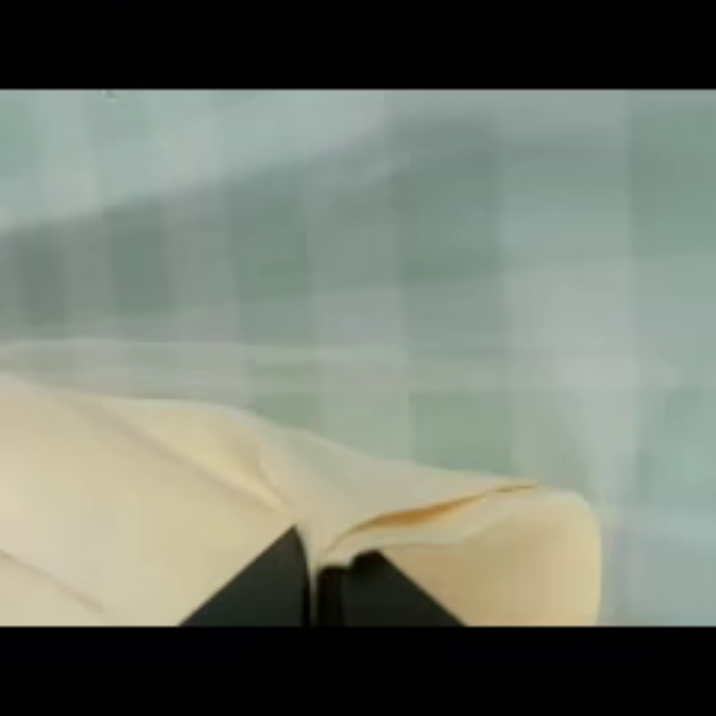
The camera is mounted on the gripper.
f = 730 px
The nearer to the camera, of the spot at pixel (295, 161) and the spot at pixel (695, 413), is the spot at pixel (695, 413).
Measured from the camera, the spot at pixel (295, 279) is 295 mm away.
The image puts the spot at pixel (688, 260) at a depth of 212 mm.
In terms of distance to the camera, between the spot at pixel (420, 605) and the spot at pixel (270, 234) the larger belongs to the spot at pixel (270, 234).
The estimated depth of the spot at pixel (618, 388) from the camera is 232 mm.
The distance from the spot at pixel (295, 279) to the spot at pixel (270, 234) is 21 mm.
